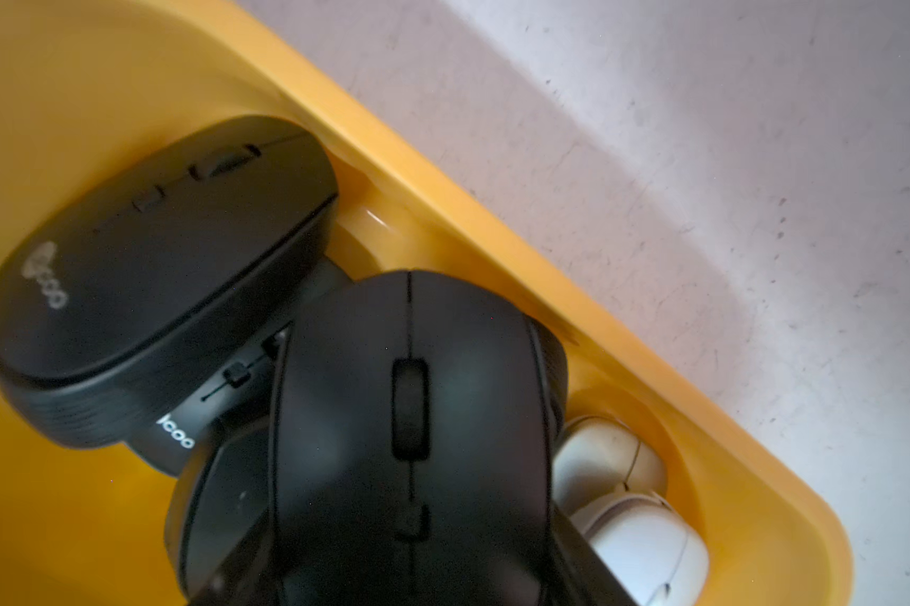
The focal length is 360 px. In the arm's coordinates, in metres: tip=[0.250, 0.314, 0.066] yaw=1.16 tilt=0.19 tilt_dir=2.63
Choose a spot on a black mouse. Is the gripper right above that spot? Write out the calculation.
Black mouse: at (405, 439)
Where the gripper would land: (420, 404)
Offset right in the image ≈ -0.005 m
Offset up in the image ≈ 0.032 m (as if seen from straight overhead; perspective puts the point's pixel below the landing spot)
Image right, in the arm's axes = (cos(yaw), sin(yaw)) = (cos(1.16), sin(1.16)) = (0.399, 0.917)
Image up, in the arm's axes = (-sin(yaw), cos(yaw)) = (-0.917, 0.399)
Move = offset right * image right + offset up * image up = -0.005 * (0.399, 0.917) + 0.032 * (-0.917, 0.399) = (-0.031, 0.008) m
New position = tip + move = (0.250, 0.314) + (-0.031, 0.008) = (0.219, 0.322) m
Length of the move = sqrt((-0.031)^2 + 0.008^2) = 0.032 m
Lined up (within 0.02 m)? 0.032 >= 0.02, so no
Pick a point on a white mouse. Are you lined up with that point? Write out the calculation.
White mouse: at (638, 542)
Where the gripper would land: (420, 404)
Offset right in the image ≈ 0.069 m
Offset up in the image ≈ -0.021 m
Image right, in the arm's axes = (cos(yaw), sin(yaw)) = (cos(1.16), sin(1.16)) = (0.399, 0.917)
Image up, in the arm's axes = (-sin(yaw), cos(yaw)) = (-0.917, 0.399)
Move = offset right * image right + offset up * image up = 0.069 * (0.399, 0.917) + (-0.021) * (-0.917, 0.399) = (0.047, 0.055) m
New position = tip + move = (0.250, 0.314) + (0.047, 0.055) = (0.297, 0.369) m
Length of the move = sqrt(0.047^2 + 0.055^2) = 0.072 m
Lined up (within 0.02 m)? 0.072 >= 0.02, so no
